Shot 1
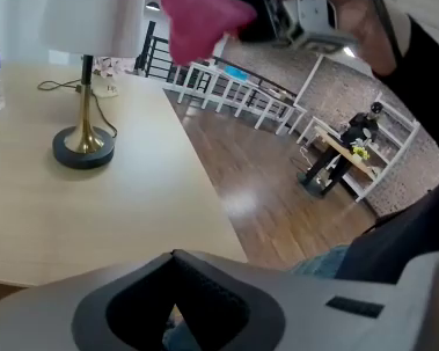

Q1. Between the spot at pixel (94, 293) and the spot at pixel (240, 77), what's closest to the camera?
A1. Weighing the spot at pixel (94, 293) against the spot at pixel (240, 77) for camera distance, the nearer is the spot at pixel (94, 293).

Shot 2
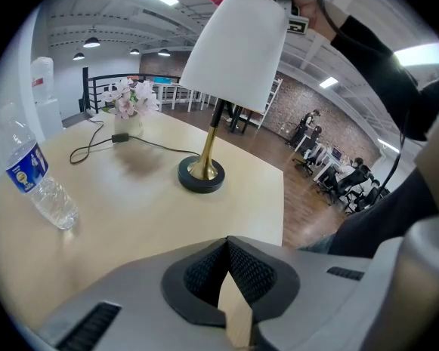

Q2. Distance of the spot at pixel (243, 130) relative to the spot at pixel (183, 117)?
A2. A string stretched from the spot at pixel (183, 117) to the spot at pixel (243, 130) would measure 164.4 cm.

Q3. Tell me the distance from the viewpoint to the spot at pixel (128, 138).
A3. From the viewpoint of this photo, the spot at pixel (128, 138) is 33.8 cm away.

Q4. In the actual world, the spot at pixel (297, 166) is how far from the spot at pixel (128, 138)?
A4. Measured point to point, the spot at pixel (297, 166) and the spot at pixel (128, 138) are 333.3 cm apart.

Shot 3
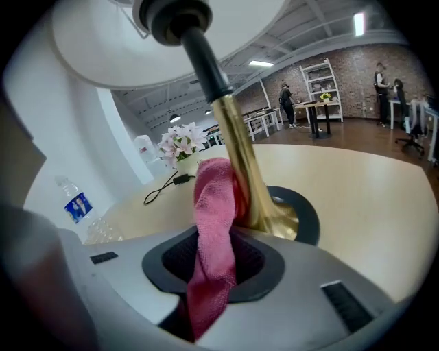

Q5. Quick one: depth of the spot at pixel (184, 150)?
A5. Seen from the camera, the spot at pixel (184, 150) lies at a depth of 32.0 cm.

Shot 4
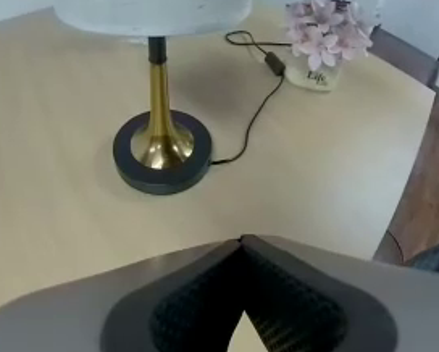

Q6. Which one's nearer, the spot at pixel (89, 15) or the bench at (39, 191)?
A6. Of the bench at (39, 191) and the spot at pixel (89, 15), the one nearer the lens is the spot at pixel (89, 15).

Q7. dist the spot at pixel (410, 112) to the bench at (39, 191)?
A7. The actual distance between the spot at pixel (410, 112) and the bench at (39, 191) is close to 74.6 cm.

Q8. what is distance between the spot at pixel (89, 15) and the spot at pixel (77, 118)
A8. The segment joining the spot at pixel (89, 15) and the spot at pixel (77, 118) has a length of 29.2 cm.

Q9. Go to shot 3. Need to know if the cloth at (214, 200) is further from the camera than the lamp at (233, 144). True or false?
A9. True.

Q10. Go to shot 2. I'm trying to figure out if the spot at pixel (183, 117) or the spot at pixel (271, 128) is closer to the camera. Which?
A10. In the depth comparison of the spot at pixel (183, 117) and the spot at pixel (271, 128), the closer one is the spot at pixel (183, 117).

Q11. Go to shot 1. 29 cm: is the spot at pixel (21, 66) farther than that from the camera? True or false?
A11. True.

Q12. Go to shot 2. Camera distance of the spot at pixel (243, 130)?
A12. The spot at pixel (243, 130) sits 302.8 cm from the camera.

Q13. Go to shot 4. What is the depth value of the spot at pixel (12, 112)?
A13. The estimated depth of the spot at pixel (12, 112) from the camera is 34.2 cm.

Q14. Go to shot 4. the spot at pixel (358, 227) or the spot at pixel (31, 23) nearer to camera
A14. Measured from the camera, the closer of the spot at pixel (358, 227) and the spot at pixel (31, 23) is the spot at pixel (358, 227).

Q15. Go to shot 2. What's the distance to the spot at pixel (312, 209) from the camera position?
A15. Seen from the camera, the spot at pixel (312, 209) lies at a depth of 154.3 cm.

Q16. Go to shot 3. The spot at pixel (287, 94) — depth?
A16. The camera sees the spot at pixel (287, 94) at a depth of 250.6 cm.

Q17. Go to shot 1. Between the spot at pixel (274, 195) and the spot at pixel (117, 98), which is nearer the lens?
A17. Of the spot at pixel (117, 98) and the spot at pixel (274, 195), the lower depth value goes to the spot at pixel (117, 98).

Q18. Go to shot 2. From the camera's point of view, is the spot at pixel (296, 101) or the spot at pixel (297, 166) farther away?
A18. Of the spot at pixel (297, 166) and the spot at pixel (296, 101), the one farther from the camera is the spot at pixel (296, 101).

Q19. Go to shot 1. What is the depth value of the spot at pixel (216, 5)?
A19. The estimated depth of the spot at pixel (216, 5) from the camera is 12.0 cm.

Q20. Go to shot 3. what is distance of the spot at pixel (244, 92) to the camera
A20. The camera depth at the spot at pixel (244, 92) is 440.2 cm.

